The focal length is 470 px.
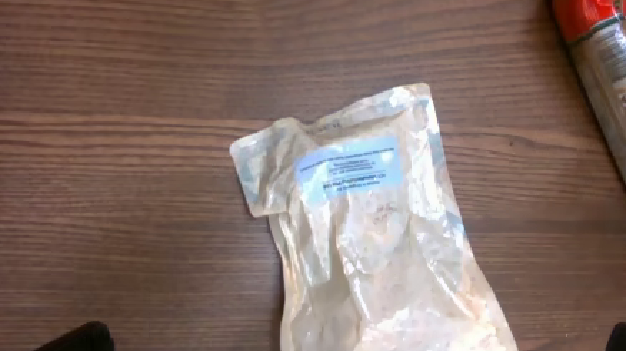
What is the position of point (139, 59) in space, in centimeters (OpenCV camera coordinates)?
(-11.9, -8.1, 33.3)

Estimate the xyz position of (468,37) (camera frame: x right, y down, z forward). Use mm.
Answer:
(124, -111, 364)

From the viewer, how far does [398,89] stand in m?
0.337

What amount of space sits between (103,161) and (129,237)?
54 mm

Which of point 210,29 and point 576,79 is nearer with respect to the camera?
point 210,29

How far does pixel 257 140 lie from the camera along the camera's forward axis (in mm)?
329

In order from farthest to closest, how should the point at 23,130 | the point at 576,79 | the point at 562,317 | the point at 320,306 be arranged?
1. the point at 576,79
2. the point at 562,317
3. the point at 23,130
4. the point at 320,306

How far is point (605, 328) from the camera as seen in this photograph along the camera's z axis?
34.3cm

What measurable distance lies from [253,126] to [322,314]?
139 mm

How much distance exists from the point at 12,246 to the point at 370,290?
9.06 inches

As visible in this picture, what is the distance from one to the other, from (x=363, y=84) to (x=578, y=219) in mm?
202

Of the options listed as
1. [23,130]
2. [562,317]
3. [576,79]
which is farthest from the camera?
[576,79]

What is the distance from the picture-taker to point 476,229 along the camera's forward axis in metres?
0.343

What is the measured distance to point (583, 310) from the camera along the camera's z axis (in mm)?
344

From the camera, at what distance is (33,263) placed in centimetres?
30.8

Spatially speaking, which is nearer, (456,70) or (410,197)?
(410,197)

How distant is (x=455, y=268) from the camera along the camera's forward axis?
1.023 feet

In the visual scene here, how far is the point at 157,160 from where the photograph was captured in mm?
325

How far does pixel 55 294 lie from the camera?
307mm

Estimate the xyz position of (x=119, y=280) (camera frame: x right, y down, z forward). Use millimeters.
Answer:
(-126, 69, 312)

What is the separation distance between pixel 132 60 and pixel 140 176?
0.266ft

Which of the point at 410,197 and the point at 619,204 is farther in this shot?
the point at 619,204

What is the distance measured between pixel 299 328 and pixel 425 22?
0.816 feet
